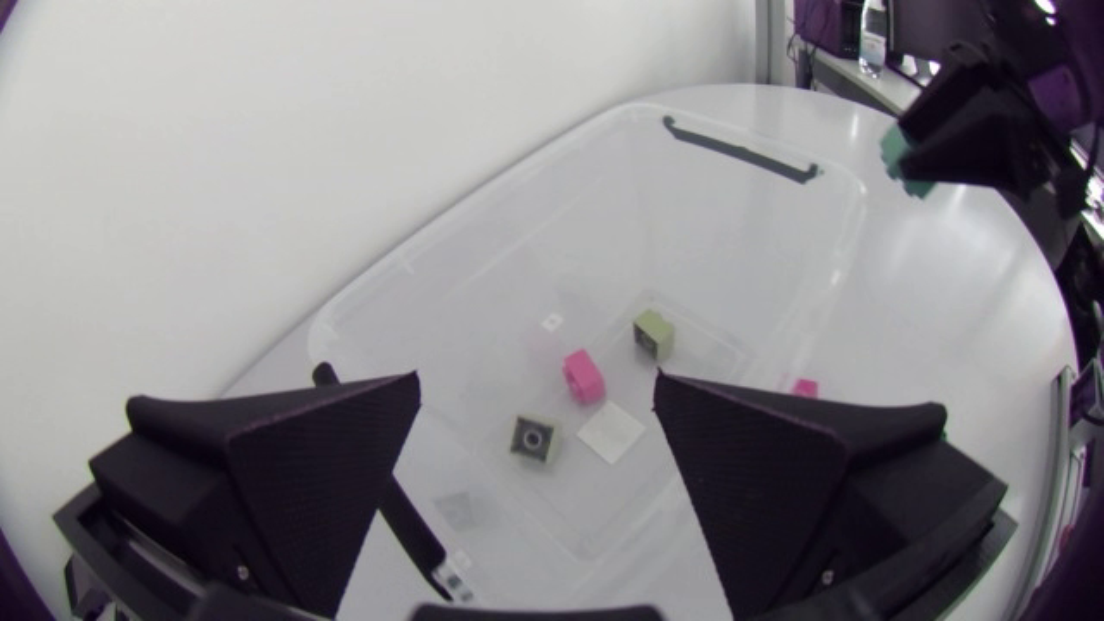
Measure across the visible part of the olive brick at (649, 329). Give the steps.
True size: about 4.1 cm
Opposite edges: (636, 316), (671, 351)
Size in the image = sqrt((671 - 636)^2 + (351 - 316)^2) = 49 px
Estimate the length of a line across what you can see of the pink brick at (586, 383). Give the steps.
True size: about 4.5 cm
Opposite edges: (571, 353), (596, 403)
Size in the image = sqrt((596 - 571)^2 + (403 - 353)^2) = 56 px
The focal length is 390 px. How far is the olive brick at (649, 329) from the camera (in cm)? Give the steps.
Depth = focal length * true size / size in the image = 390 * 4.1 / 49 = 32.6 cm
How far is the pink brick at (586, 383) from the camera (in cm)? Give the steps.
Depth = focal length * true size / size in the image = 390 * 4.5 / 56 = 31.3 cm
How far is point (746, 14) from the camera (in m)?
0.951
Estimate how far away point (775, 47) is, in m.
0.620
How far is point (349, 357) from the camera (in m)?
0.186
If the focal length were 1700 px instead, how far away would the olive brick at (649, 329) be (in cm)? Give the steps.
Depth = focal length * true size / size in the image = 1700 * 4.1 / 49 = 142.2 cm
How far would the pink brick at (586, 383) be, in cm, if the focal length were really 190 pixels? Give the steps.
Depth = focal length * true size / size in the image = 190 * 4.5 / 56 = 15.3 cm
